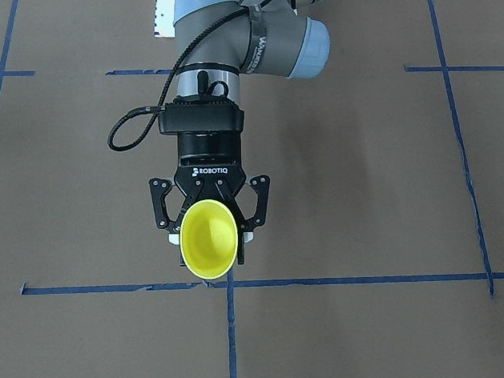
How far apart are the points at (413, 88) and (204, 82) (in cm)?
51.8
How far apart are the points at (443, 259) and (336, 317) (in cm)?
20.0
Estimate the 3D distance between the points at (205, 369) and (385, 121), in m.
0.517
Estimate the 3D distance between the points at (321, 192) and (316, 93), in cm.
19.9
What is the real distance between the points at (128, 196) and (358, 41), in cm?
51.7
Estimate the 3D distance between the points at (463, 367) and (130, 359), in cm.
47.8
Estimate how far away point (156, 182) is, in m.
0.641
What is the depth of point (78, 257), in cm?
84.3
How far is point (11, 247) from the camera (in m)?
0.843
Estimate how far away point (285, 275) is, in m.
0.845
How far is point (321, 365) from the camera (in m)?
0.792
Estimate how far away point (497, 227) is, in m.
0.891
